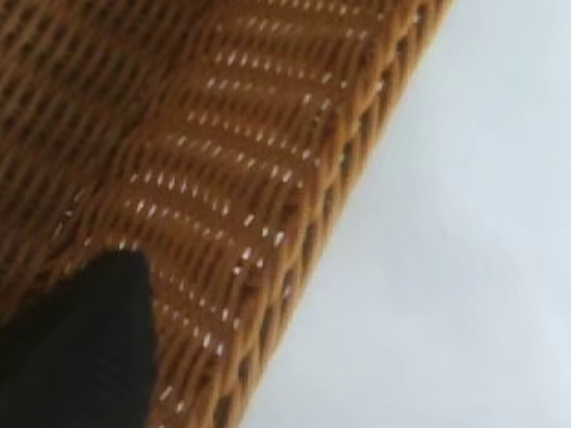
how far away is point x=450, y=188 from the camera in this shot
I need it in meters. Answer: Depth: 0.383 m.
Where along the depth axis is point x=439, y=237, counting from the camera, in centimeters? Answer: Depth: 38.8 cm.
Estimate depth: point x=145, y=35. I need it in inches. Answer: I'd say 11.5 in.
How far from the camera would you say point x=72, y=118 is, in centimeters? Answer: That's 29.2 cm.
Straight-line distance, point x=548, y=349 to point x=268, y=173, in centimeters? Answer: roughly 24.3 cm
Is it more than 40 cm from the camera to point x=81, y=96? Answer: No
